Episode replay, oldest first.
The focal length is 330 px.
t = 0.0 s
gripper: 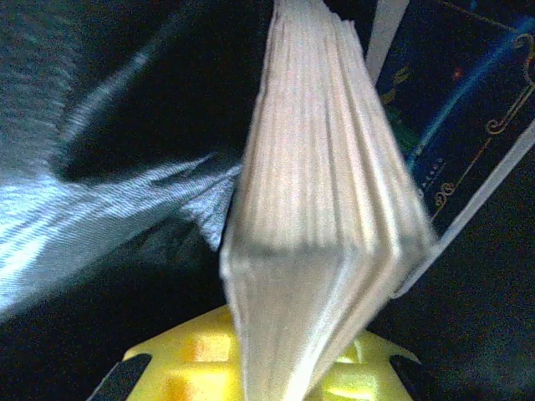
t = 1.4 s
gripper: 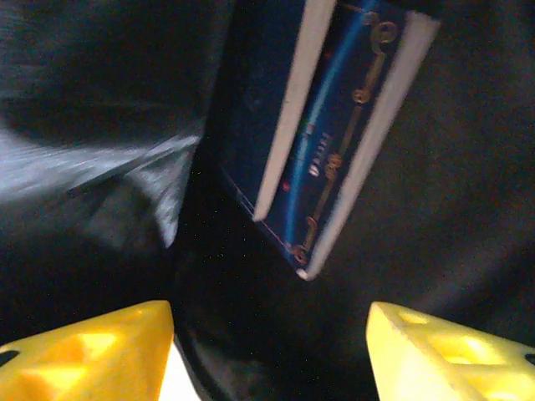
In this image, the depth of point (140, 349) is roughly seven centimetres.
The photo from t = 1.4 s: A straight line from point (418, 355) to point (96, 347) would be seven centimetres long.
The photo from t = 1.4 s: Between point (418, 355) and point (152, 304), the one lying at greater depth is point (152, 304).
